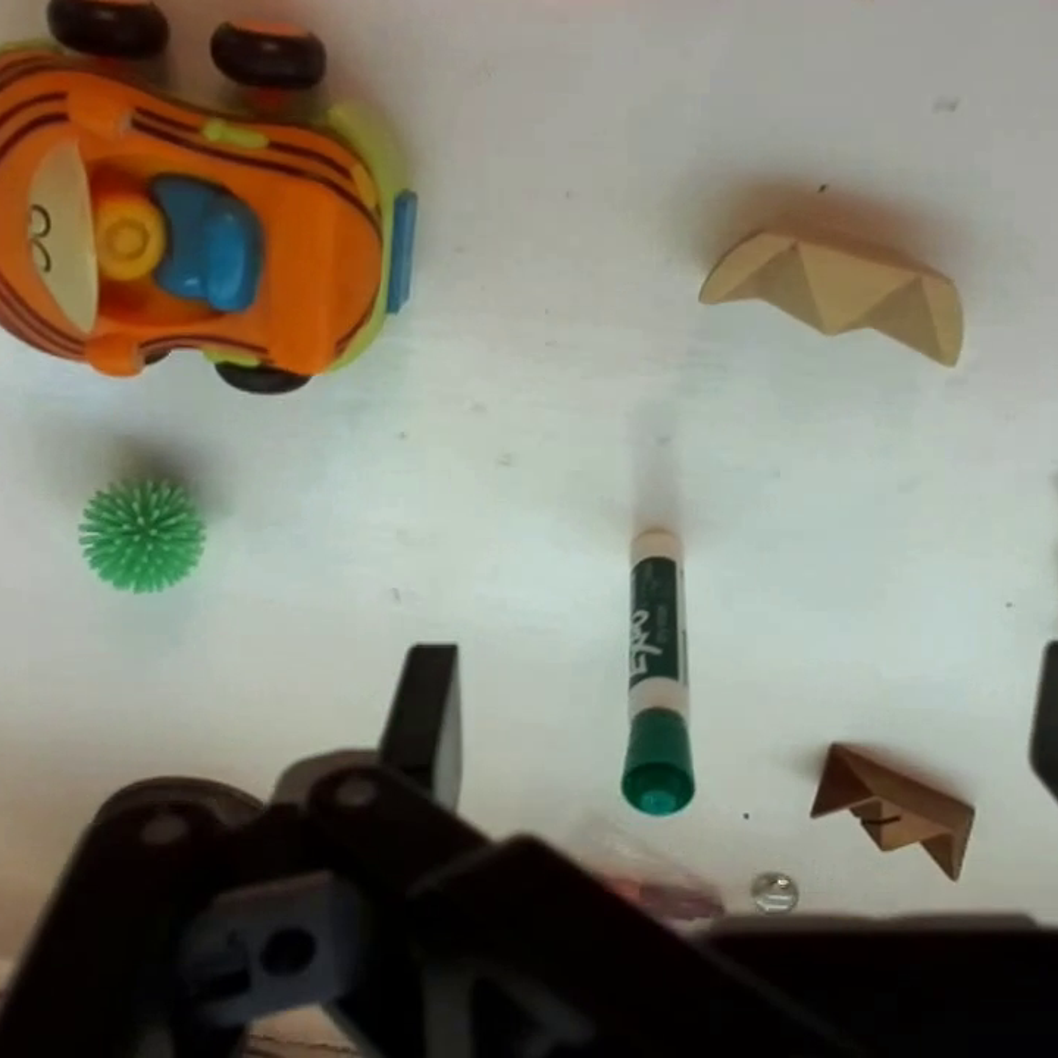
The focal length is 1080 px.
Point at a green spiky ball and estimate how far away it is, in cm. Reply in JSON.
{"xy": [143, 526], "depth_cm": 33.7}
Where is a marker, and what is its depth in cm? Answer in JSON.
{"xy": [659, 776], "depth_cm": 25.8}
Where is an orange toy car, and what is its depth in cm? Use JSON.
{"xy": [169, 225], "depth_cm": 27.6}
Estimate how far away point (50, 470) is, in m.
0.362
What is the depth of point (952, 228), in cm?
30.2
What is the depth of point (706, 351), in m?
0.325
